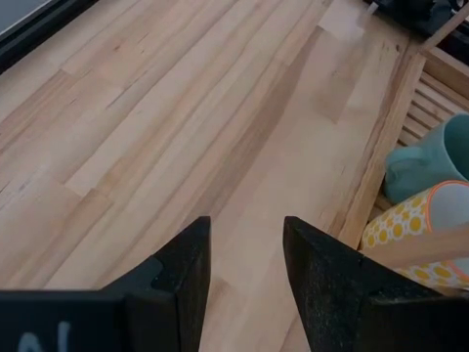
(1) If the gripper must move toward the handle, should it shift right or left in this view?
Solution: right
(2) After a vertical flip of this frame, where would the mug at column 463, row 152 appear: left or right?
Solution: right
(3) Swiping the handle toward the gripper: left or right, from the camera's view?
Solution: left
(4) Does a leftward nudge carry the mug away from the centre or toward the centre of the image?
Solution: toward the centre
